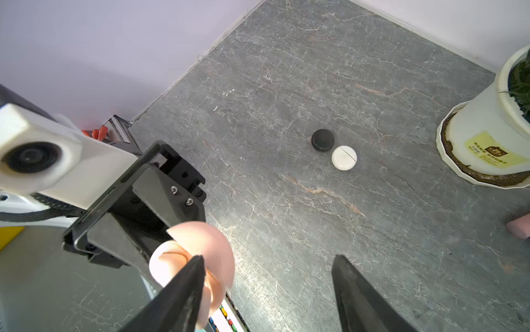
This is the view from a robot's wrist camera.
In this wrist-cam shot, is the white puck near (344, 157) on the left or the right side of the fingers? right
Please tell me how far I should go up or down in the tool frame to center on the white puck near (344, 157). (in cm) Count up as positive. -7.8
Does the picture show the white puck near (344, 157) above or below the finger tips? Above
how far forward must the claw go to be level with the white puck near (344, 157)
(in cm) 28.9
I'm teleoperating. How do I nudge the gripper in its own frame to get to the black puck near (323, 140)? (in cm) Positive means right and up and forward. [12.2, -5.7, 32.4]
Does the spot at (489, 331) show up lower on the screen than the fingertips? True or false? True
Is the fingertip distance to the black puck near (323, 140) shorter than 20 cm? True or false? False
